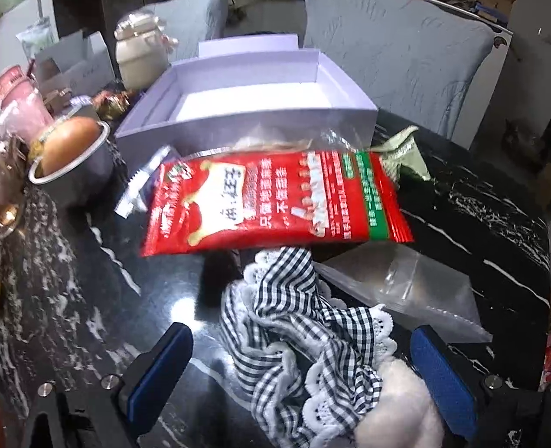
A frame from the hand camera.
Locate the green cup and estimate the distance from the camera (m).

not in frame

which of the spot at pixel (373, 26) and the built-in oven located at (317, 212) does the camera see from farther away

built-in oven not visible

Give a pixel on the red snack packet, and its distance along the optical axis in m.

(274, 202), 0.124 m

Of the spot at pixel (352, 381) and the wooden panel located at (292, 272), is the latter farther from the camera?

no wooden panel visible

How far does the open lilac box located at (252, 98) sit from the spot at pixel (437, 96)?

0.390 m

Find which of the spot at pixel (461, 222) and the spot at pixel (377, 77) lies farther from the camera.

the spot at pixel (377, 77)

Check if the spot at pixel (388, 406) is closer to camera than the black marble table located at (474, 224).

yes

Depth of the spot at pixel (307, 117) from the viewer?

0.195 m

